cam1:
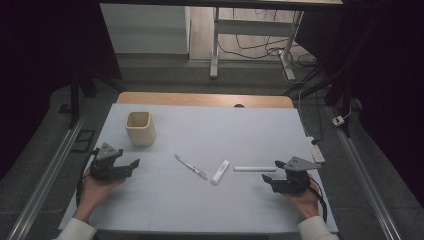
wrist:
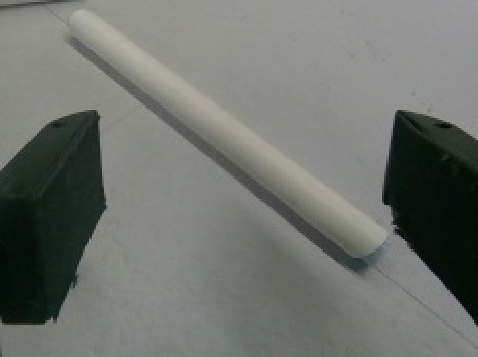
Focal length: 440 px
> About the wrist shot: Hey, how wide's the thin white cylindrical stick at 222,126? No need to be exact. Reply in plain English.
My estimate is 1 cm.
